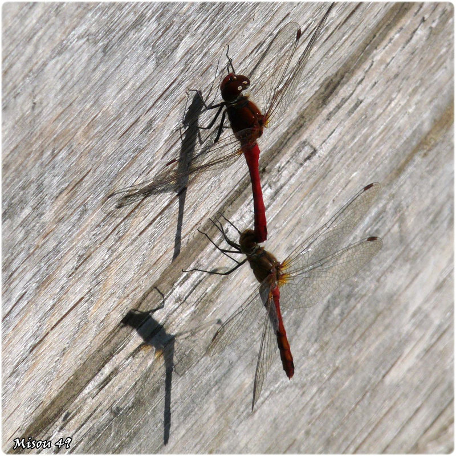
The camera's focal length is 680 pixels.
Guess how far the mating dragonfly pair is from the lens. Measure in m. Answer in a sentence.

It's 0.138 meters away.

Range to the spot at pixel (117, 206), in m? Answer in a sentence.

I'd say 0.124 meters.

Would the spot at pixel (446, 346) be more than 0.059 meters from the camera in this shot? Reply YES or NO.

YES

